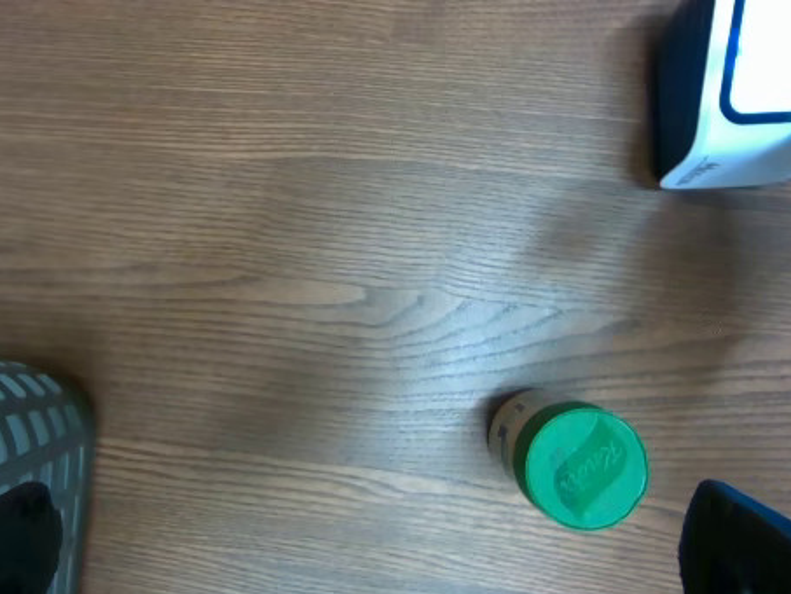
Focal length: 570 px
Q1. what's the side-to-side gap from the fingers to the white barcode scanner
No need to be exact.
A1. 0.24m to the right to line up with the white barcode scanner.

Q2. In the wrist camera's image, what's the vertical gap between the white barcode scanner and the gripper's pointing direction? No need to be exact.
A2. Should be 0.05m up.

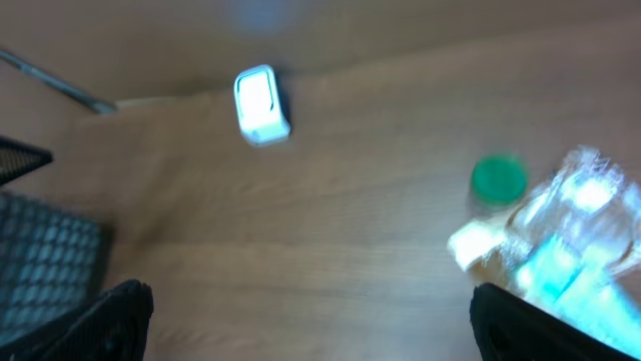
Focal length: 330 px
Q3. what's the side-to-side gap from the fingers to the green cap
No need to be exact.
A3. 0.23m to the right to line up with the green cap.

